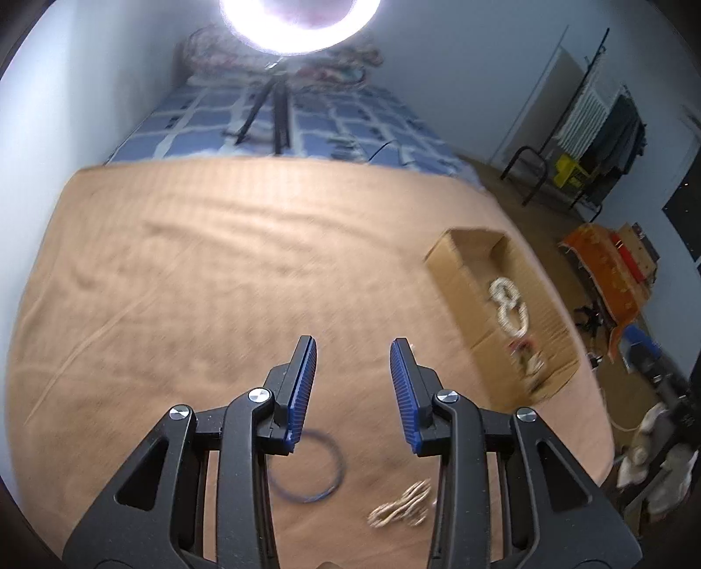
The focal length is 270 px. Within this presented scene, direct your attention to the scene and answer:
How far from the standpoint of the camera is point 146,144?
16.57 inches

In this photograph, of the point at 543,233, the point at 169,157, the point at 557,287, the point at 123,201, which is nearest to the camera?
the point at 123,201

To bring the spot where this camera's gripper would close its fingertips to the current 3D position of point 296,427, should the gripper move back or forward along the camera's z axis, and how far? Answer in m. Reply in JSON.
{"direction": "back", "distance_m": 0.056}

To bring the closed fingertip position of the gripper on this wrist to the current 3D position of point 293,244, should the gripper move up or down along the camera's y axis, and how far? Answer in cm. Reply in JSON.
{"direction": "up", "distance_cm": 7.6}

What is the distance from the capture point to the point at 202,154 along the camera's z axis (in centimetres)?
42.5

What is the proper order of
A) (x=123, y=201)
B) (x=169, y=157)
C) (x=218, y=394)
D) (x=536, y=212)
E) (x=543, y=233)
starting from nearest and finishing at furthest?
(x=218, y=394) < (x=123, y=201) < (x=169, y=157) < (x=543, y=233) < (x=536, y=212)

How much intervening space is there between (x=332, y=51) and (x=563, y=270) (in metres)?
1.660

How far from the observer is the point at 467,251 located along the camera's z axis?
1.357 ft

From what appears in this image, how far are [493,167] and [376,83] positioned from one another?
1.260m

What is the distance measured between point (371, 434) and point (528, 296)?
338 millimetres

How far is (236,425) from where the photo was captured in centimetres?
6.2

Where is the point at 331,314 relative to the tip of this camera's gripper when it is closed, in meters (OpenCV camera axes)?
(-0.021, 0.007, 0.167)

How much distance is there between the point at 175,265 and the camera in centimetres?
27.1

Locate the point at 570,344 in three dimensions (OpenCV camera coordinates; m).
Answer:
(0.338, 0.103, 0.307)

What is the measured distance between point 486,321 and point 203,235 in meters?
0.360

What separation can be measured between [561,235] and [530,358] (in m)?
1.946

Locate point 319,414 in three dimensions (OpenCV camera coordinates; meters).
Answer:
(-0.030, 0.127, 0.228)

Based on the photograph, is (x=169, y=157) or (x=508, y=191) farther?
(x=508, y=191)

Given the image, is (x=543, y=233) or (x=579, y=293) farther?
(x=543, y=233)

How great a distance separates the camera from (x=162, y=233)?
0.289 m

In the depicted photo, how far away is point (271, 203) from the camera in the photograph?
37.8cm

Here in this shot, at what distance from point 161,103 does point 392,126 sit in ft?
2.570

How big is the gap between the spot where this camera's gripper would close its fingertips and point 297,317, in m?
0.164

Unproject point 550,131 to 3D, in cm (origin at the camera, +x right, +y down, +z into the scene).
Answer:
(178.0, -130.4, 167.2)

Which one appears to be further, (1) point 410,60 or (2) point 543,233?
(2) point 543,233

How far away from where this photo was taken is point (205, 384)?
0.694 feet

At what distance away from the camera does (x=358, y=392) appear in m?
0.252
